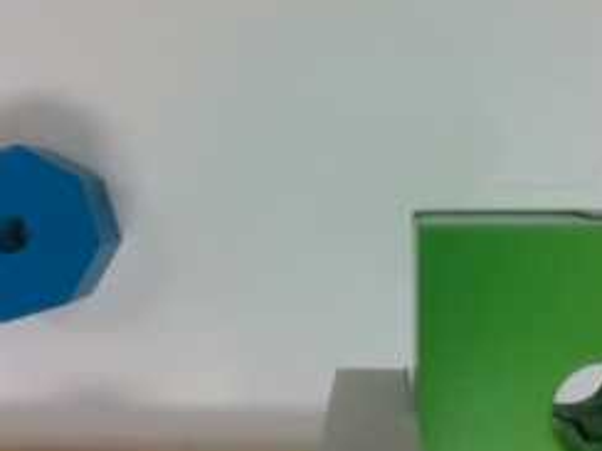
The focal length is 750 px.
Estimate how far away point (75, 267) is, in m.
0.320
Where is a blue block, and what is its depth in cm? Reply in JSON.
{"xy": [48, 232], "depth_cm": 31.9}
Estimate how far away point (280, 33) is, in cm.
34.7
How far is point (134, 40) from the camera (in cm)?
34.5
